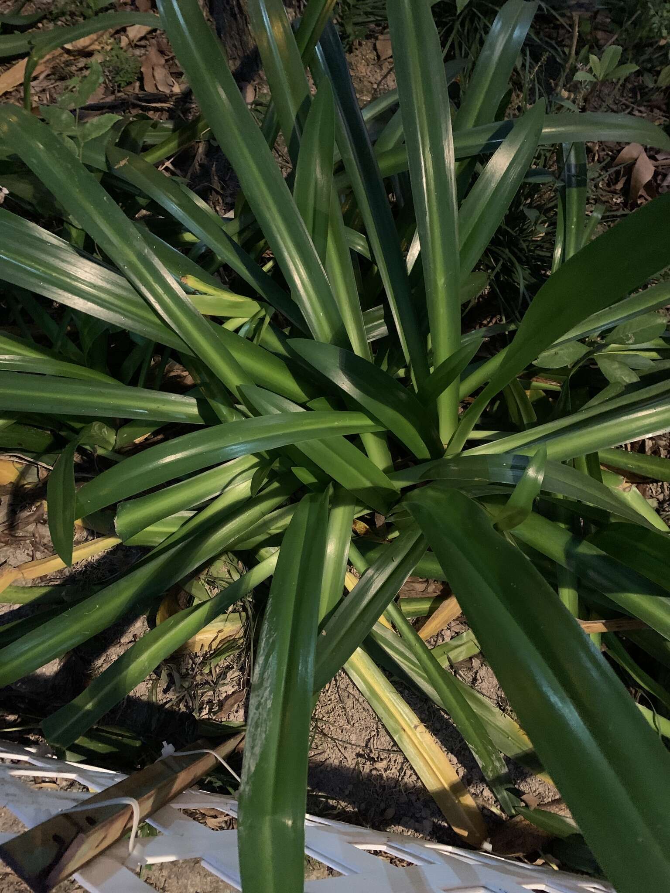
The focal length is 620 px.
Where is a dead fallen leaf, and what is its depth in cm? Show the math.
Pixel: (638, 169)
Endpoints: (634, 143), (636, 202)
Apparent size = sqrt((636 - 634)^2 + (202 - 143)^2) = 59 px
Actual size ≈ 8.5 cm
Depth = focal length * actual size / apparent size = 620 * 8.5 / 59 = 89.3 cm
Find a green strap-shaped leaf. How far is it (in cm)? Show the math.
Pixel: (371, 196)
Endpoints: (326, 25), (422, 379)
Apparent size = sqrt((422 - 326)^2 + (379 - 25)^2) = 367 px
Actual size ≈ 37.5 cm
Depth = focal length * actual size / apparent size = 620 * 37.5 / 367 = 63.4 cm
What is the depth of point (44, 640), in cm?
57.8
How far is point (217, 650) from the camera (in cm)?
74.4
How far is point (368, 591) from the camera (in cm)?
54.9
